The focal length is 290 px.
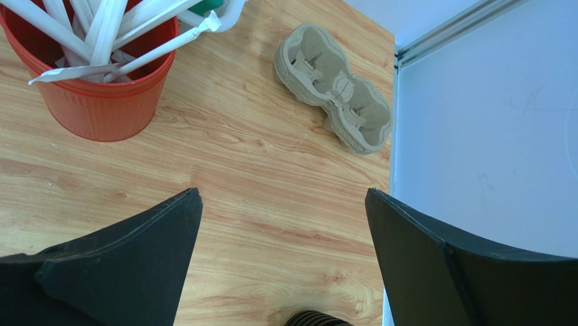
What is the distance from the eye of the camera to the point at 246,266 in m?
0.37

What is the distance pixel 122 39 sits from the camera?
237 mm

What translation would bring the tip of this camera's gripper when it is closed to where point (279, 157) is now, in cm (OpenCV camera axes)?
(-0.8, -2.3, 27.6)

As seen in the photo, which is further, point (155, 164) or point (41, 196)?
point (155, 164)

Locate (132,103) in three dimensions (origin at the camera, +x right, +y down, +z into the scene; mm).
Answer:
(-122, -46, 232)

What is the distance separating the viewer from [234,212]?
1.231ft

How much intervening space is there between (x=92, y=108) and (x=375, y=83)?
481 millimetres

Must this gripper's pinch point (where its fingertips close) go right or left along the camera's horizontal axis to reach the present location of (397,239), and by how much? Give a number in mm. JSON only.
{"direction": "right", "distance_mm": 43}

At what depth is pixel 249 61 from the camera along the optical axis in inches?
16.88

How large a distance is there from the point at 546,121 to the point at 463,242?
0.46 m

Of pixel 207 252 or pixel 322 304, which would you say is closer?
pixel 207 252

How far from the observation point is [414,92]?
62.1 centimetres

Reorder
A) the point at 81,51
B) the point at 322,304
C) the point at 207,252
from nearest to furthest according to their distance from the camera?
the point at 81,51 → the point at 207,252 → the point at 322,304

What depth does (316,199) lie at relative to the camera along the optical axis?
444mm

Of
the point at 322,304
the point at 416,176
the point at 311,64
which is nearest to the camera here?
the point at 322,304

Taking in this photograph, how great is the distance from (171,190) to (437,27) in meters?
0.59

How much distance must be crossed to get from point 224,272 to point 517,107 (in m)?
0.49

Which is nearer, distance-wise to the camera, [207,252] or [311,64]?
[207,252]

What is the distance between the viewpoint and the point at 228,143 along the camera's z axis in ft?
1.28

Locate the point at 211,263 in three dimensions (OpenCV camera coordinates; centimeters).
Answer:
(-8.9, 12.3, 34.9)

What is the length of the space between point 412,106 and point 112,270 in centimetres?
64.1

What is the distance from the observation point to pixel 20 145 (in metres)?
0.28

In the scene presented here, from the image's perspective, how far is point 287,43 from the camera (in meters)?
0.39

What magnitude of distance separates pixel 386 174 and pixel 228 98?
31.4cm

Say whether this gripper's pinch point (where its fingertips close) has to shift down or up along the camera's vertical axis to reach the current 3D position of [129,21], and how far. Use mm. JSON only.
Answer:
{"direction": "up", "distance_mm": 129}

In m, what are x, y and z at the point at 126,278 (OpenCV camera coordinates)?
(-0.044, 0.033, 0.081)

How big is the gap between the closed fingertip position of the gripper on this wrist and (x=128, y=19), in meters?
0.20
